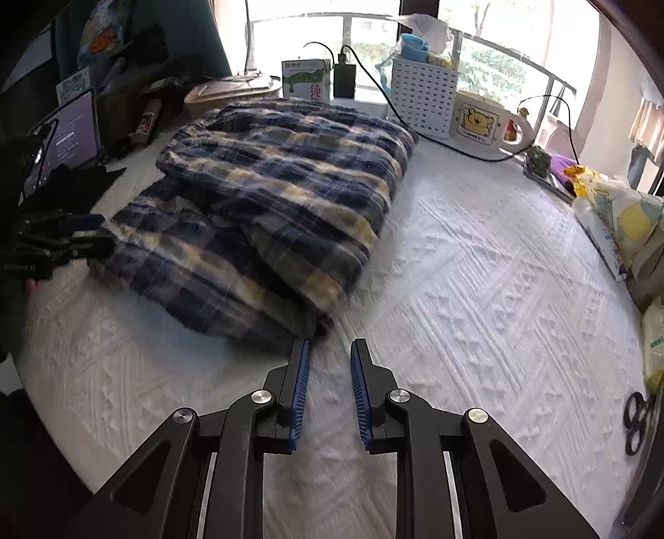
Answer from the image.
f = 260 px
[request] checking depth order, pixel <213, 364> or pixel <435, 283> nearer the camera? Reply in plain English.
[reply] Depth-wise, of pixel <213, 364> and pixel <435, 283>, the nearer is pixel <213, 364>.
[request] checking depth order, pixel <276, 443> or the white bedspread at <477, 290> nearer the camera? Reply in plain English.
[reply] Depth-wise, of pixel <276, 443> and the white bedspread at <477, 290>, the nearer is pixel <276, 443>.
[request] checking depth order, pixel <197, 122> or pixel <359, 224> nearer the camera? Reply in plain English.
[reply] Depth-wise, of pixel <197, 122> and pixel <359, 224>, the nearer is pixel <359, 224>.
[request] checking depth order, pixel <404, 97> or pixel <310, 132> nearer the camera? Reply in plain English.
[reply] Depth-wise, of pixel <404, 97> and pixel <310, 132>, the nearer is pixel <310, 132>.
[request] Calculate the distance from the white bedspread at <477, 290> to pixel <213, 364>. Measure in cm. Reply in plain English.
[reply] The estimated distance from pixel <213, 364> to the white bedspread at <477, 290> is 17.8 centimeters.
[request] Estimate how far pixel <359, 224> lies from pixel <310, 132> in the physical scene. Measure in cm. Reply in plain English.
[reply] Pixel <310, 132> and pixel <359, 224> sit about 11.7 centimeters from each other.
